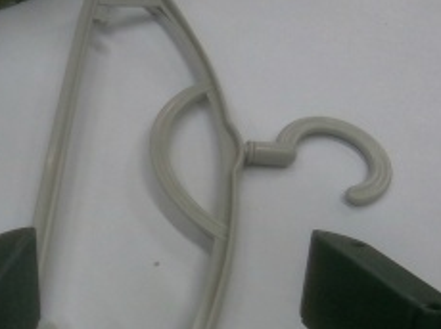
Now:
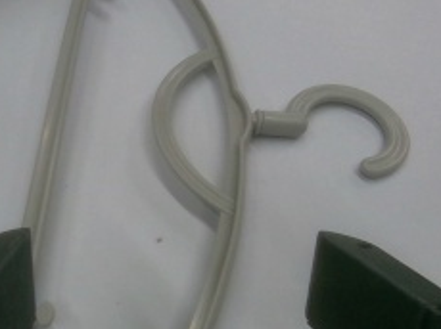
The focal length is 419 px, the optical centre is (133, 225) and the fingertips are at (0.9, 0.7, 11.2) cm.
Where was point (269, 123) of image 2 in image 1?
[260, 153]
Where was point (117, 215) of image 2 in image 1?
[117, 239]
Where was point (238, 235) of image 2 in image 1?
[231, 258]
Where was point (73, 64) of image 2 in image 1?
[75, 95]
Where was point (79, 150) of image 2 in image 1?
[81, 176]
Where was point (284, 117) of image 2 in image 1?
[274, 148]
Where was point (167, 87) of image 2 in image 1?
[164, 117]
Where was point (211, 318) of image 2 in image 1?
out of view
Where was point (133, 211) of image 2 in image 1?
[132, 236]
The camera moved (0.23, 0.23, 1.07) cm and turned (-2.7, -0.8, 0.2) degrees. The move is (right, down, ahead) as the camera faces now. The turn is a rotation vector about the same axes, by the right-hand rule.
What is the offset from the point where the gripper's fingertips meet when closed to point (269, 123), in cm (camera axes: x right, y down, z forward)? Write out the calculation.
In image 1: (260, 153)
Lens distortion: small
Corrected for the turn = (260, 153) rotated by (2.7, 0.8, -0.2) degrees = (267, 132)
Parallax in y = 132 - 123 = 9 px, too small to triangulate
Depth ≈ 21.5 cm
Right of the camera = (x - centre x) * depth / focal length = (269 - 133) * 21.5 / 419 = 7.0 cm
Down from the camera = (y - centre y) * depth / focal length = (123 - 225) * 21.5 / 419 = -5.2 cm
Offset = (right, down, depth) - fingertips = (7.0, -5.2, 21.5) - (0.9, 0.7, 11.2) = (6.1, -5.9, 10.3) cm
Between the fingers? no
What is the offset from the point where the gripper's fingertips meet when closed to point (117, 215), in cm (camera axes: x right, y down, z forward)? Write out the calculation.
In image 1: (117, 239)
Lens distortion: small
Corrected for the turn = (117, 239) rotated by (2.7, 0.8, -0.2) degrees = (123, 219)
Parallax in x = 123 - 117 = 6 px, too small to triangulate
Depth ≈ 19.9 cm
Right of the camera = (x - centre x) * depth / focal length = (117 - 133) * 19.9 / 419 = -0.8 cm
Down from the camera = (y - centre y) * depth / focal length = (215 - 225) * 19.9 / 419 = -0.5 cm
Offset = (right, down, depth) - fingertips = (-0.8, -0.5, 19.9) - (0.9, 0.7, 11.2) = (-1.7, -1.2, 8.7) cm
Between the fingers? no
